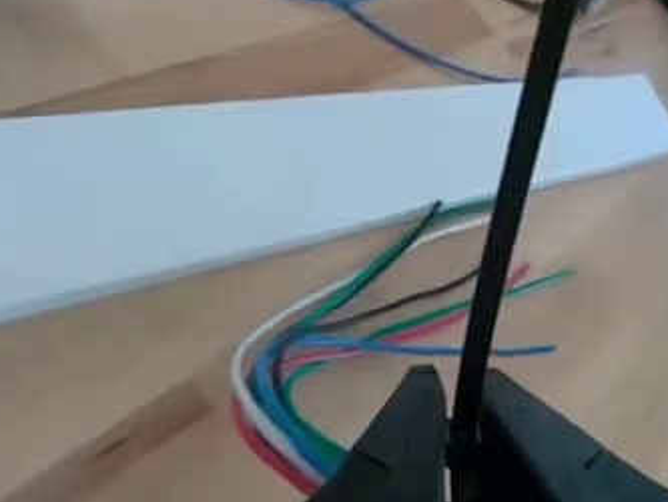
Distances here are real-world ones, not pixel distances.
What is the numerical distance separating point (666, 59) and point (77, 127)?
32.4cm

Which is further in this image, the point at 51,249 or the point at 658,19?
the point at 658,19

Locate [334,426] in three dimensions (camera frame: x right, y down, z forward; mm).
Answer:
(0, 48, 175)

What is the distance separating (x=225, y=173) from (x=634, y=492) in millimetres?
153

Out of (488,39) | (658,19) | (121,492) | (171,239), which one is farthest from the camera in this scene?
(658,19)

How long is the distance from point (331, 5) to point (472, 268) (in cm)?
11.1

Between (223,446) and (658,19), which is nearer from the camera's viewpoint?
(223,446)

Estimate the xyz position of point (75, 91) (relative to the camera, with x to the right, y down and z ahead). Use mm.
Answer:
(-69, -42, 185)

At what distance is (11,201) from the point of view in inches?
6.38

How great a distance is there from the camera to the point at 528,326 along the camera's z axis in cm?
22.3

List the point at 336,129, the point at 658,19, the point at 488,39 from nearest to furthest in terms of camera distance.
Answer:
the point at 336,129, the point at 488,39, the point at 658,19

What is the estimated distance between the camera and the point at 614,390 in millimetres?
228

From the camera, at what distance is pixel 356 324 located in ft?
0.629

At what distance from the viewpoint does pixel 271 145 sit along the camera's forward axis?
0.671 ft

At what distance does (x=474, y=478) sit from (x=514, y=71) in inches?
9.12

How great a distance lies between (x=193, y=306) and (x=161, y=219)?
0.98 inches

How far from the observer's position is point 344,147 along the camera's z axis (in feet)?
0.714

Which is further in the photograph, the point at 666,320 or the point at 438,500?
the point at 666,320

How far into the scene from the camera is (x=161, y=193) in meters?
0.181

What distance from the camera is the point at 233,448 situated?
161 mm

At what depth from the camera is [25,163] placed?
16.7 centimetres

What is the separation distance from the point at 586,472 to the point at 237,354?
119 millimetres

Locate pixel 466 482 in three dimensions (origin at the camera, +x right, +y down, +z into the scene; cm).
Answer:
(1.9, 3.3, 8.9)
